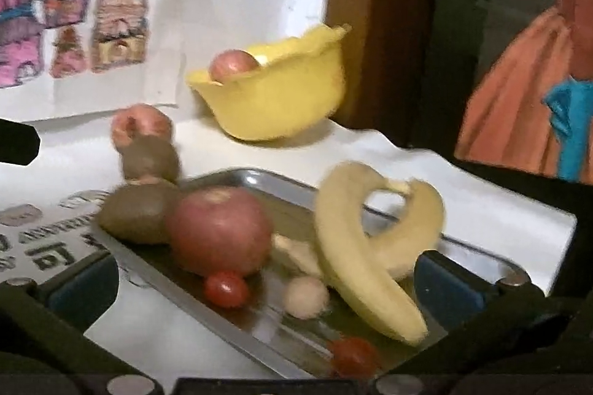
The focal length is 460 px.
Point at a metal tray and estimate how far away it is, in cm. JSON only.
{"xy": [293, 348], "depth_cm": 24.3}
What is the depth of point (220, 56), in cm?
59.9
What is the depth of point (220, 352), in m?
0.24
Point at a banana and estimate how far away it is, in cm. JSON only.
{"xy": [351, 268], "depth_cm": 26.2}
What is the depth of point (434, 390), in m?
0.05
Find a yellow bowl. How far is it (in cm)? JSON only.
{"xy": [296, 88], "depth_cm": 50.5}
